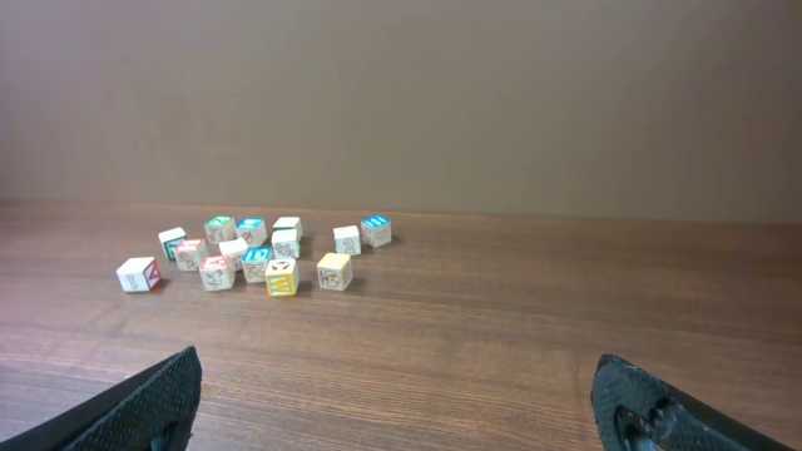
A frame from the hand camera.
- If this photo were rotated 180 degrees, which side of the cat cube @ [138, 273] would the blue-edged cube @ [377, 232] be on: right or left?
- Left.
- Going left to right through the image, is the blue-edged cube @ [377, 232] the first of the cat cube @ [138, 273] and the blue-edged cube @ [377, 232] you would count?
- No.
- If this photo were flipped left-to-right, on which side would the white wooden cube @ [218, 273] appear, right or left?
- Right.
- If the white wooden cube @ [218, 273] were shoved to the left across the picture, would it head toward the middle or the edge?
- The edge.
